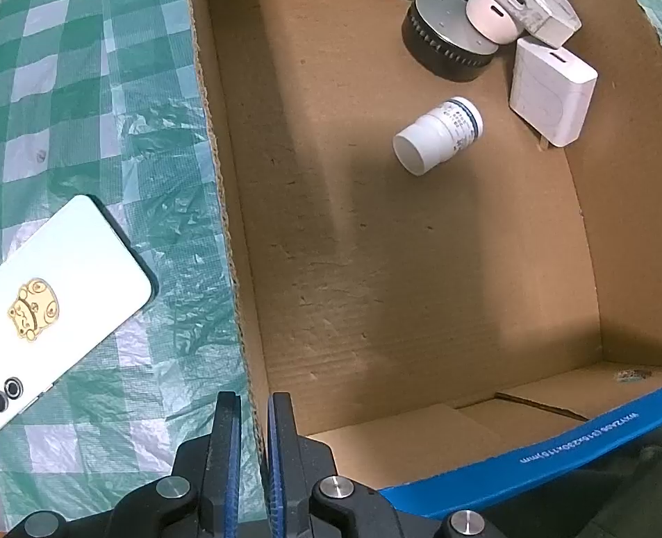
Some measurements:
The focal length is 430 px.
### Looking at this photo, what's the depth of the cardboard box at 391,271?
I'd estimate 22.5 centimetres.

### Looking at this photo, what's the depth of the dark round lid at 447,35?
I'd estimate 21.4 centimetres.

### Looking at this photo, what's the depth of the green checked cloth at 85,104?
I'd estimate 21.4 centimetres.

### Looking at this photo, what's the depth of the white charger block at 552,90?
I'd estimate 20.6 centimetres.

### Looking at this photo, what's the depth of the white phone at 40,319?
I'd estimate 19.1 centimetres.

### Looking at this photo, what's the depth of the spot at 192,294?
I'd estimate 21.0 centimetres.

